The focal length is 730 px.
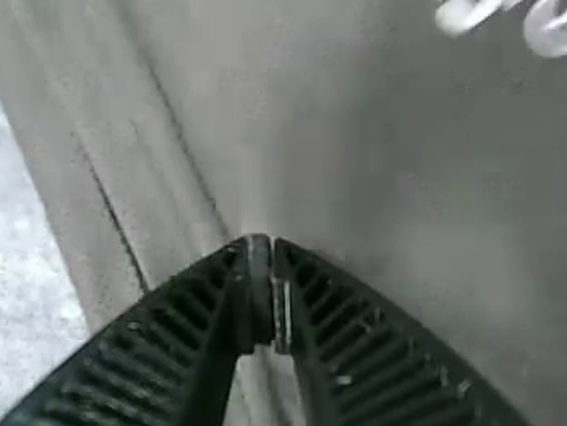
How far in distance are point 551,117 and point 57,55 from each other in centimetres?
9.5

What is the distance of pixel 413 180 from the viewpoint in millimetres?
142

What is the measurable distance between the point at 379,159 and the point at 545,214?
0.108 feet

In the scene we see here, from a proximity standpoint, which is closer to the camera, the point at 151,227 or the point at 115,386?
the point at 115,386

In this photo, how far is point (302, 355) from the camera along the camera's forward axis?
0.113 meters

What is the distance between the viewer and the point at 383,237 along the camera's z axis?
0.483 ft

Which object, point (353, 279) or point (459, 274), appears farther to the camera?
point (459, 274)

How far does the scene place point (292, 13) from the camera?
133 mm

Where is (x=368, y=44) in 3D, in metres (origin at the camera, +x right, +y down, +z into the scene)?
(0.016, -0.031, 0.133)

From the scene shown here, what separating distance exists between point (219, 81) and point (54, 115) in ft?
0.113

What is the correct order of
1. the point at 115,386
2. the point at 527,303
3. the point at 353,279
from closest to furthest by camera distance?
the point at 115,386, the point at 353,279, the point at 527,303

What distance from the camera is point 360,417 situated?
0.097 metres

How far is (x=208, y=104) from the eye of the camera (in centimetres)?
14.5

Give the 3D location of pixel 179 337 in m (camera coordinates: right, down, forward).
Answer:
(-0.016, 0.019, 0.115)

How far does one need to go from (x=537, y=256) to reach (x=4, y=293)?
0.352ft

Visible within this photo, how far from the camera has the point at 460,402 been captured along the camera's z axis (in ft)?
0.322

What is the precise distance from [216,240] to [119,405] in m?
0.058

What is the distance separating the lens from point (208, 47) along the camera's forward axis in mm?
140

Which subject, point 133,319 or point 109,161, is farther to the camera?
point 109,161

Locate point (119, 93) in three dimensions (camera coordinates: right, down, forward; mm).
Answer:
(-32, -24, 145)

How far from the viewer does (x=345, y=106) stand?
0.138m

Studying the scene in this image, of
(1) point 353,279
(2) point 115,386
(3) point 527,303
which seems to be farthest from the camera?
(3) point 527,303
